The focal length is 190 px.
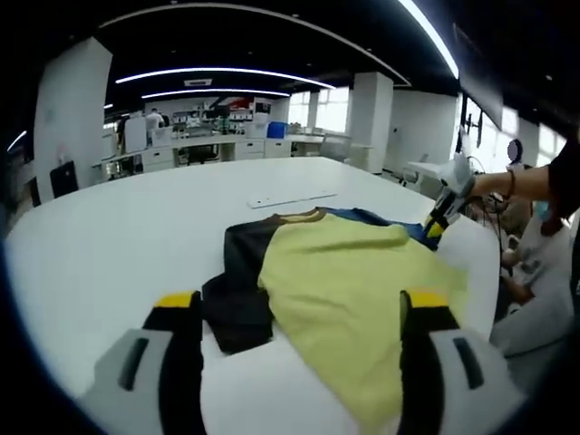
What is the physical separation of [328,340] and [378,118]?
15.758 ft

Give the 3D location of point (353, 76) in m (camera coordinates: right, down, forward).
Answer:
(1.533, -3.824, 4.180)

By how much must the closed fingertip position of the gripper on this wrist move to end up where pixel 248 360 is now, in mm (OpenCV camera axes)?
(-51, 106, 32)

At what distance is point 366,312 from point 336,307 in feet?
0.141

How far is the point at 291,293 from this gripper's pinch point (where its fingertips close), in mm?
133

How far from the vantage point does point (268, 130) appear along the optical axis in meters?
2.539

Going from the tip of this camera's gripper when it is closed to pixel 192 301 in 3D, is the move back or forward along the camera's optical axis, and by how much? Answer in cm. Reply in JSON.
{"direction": "back", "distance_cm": 3.9}

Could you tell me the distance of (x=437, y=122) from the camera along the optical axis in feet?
11.288

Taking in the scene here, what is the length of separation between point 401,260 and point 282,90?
7.435m

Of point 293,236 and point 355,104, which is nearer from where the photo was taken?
point 293,236

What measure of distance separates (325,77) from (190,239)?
20.164 feet

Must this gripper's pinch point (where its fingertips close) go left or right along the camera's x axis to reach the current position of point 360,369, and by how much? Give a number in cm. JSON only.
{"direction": "right", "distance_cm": 7.0}

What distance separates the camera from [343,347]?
0.177 m

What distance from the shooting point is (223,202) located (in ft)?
1.644

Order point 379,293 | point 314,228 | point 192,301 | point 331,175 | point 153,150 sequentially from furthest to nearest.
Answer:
1. point 153,150
2. point 331,175
3. point 314,228
4. point 379,293
5. point 192,301

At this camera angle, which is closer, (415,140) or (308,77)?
(415,140)

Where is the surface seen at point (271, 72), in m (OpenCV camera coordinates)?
(-0.760, -3.916, 4.243)

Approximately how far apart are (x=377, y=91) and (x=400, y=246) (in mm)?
4643

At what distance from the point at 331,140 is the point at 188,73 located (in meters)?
4.763

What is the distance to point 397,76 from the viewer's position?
3425 millimetres

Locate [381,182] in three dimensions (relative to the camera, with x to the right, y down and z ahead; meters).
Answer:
(0.402, -0.152, 0.859)

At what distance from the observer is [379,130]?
4.041 metres

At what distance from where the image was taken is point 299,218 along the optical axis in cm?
44.5

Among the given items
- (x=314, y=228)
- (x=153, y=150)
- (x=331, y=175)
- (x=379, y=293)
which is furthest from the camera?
(x=153, y=150)

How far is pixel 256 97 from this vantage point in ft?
19.699

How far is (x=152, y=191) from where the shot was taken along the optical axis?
0.533 metres
